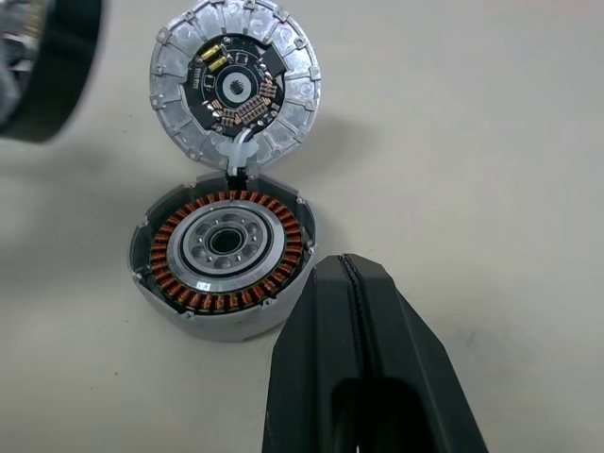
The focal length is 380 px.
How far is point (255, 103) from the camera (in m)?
0.21
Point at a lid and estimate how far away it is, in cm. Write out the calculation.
Pixel: (236, 73)
Opposite edges: (161, 124), (308, 42)
Size in pixels = √((308 − 161)² + (124 − 42)²) = 168 px
Physical size ≈ 9.3 cm
Distance = focal length × physical size ÷ size in pixels = 380 × 9.3 ÷ 168 = 21.0 cm
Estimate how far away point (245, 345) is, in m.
0.18
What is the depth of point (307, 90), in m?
0.21
